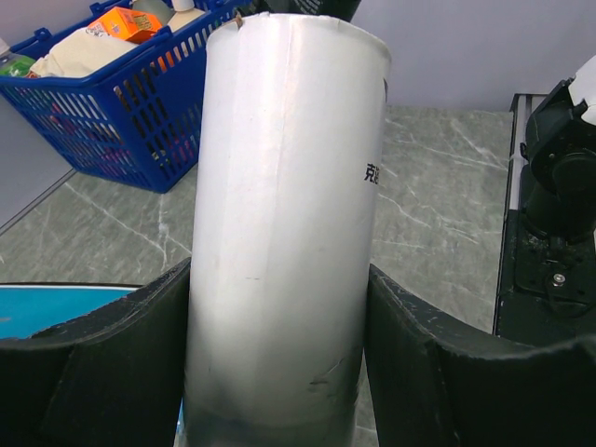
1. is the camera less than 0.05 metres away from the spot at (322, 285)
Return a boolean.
false
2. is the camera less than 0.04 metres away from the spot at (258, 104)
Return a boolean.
false
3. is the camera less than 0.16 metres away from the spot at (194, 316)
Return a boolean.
true
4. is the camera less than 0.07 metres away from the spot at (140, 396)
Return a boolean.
false
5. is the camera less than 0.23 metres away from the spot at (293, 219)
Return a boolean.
true
